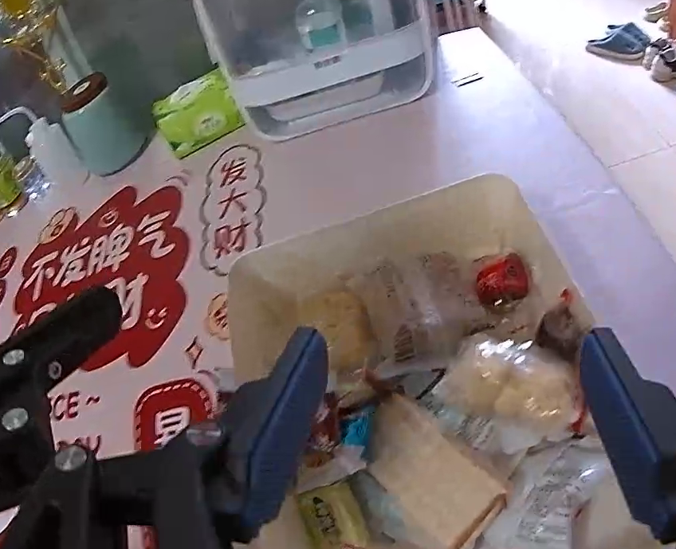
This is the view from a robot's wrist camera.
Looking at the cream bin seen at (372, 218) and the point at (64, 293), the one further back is the point at (64, 293).
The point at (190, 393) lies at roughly 0.420 m from the camera.
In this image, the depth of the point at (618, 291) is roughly 0.349 m.
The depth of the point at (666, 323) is 0.318 m.
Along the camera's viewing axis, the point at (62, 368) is 0.123 m out.
